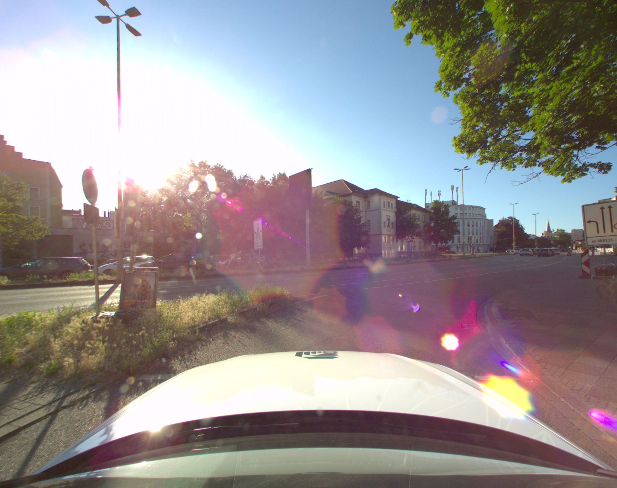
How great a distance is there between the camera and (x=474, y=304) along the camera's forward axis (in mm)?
7601

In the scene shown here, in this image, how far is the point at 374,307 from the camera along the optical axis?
7.31m

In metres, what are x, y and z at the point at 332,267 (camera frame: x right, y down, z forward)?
(1.90, 1.82, 20.04)

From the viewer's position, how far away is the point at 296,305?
757cm

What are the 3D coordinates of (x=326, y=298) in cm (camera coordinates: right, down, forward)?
(59, 179, 851)

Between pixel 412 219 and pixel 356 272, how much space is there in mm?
40009

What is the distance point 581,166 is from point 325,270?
13875 mm

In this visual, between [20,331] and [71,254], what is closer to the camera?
[20,331]

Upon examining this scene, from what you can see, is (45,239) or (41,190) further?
(41,190)

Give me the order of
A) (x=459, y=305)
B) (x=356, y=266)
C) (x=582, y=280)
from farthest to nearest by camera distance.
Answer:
(x=356, y=266)
(x=582, y=280)
(x=459, y=305)

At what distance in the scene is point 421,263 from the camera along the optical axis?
25966 mm

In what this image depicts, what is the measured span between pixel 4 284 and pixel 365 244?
41836mm

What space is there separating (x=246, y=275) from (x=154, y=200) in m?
20.1

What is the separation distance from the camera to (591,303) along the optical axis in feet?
20.9

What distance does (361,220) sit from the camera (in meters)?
53.4

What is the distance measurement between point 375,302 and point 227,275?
34.5 feet

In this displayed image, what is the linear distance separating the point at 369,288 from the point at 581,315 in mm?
6174

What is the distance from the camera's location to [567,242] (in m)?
12.8

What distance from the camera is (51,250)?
35144 millimetres

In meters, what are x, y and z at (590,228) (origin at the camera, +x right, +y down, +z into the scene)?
(13.52, -0.74, 12.25)

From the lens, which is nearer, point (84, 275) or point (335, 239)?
point (84, 275)

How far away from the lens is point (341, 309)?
6.95m

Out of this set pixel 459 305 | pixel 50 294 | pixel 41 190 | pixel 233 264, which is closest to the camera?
pixel 459 305
